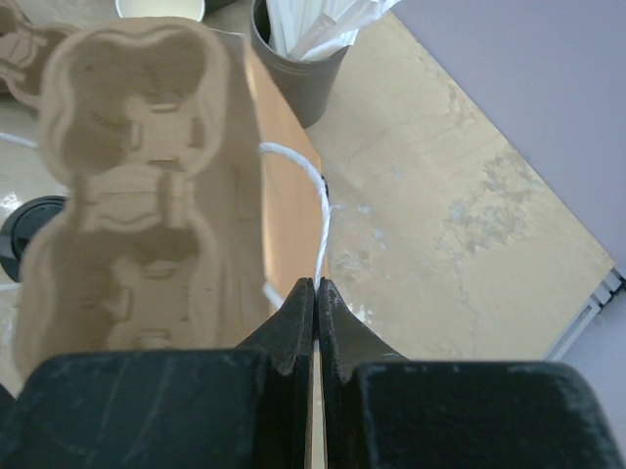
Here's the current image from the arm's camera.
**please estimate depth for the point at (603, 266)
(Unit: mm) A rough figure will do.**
Looking through the camera, the point at (603, 266) is about 582 millimeters away.

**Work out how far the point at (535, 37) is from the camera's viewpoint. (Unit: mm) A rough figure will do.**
Looking through the camera, the point at (535, 37) is about 457 millimeters away.

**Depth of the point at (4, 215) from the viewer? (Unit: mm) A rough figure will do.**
From the lens, the point at (4, 215) is about 445 millimeters away.

